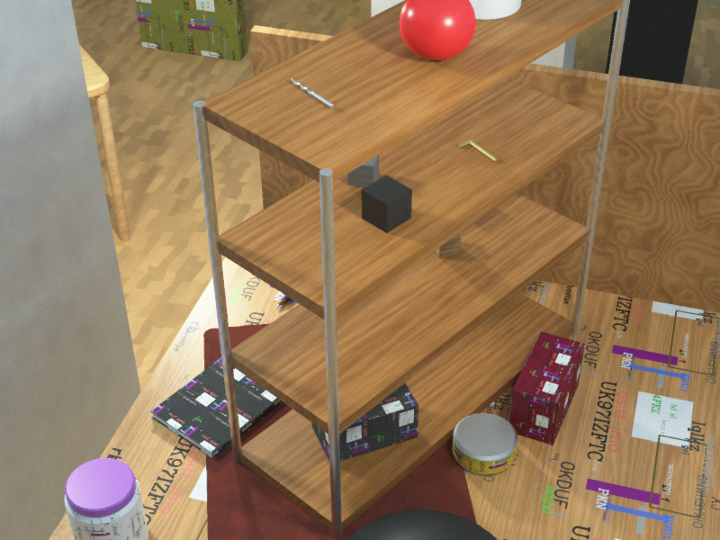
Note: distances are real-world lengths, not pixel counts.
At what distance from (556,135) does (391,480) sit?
491 mm

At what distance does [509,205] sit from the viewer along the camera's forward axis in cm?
166.3

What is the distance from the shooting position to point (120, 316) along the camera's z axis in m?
2.161

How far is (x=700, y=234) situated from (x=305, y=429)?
0.722 m

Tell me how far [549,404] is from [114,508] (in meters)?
0.571

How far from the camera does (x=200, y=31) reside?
364.7cm

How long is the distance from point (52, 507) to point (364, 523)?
0.790 meters

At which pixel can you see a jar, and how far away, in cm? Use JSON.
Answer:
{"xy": [105, 502], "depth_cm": 135.2}

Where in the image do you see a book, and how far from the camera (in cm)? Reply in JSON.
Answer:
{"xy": [208, 409], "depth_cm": 160.6}

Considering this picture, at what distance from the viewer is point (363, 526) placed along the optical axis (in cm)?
146.3

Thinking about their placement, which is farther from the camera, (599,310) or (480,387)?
(599,310)

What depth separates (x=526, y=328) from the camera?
1722mm

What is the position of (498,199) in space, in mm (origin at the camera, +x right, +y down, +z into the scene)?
(165, -84, 1382)

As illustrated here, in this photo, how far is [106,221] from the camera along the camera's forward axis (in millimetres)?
2036

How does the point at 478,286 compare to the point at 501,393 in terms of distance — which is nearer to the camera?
the point at 478,286

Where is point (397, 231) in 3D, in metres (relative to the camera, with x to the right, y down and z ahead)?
(0.043, -0.044, 1.324)

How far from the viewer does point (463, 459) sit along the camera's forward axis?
1521 mm

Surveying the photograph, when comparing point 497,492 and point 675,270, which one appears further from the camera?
point 675,270

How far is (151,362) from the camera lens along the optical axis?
2613 mm
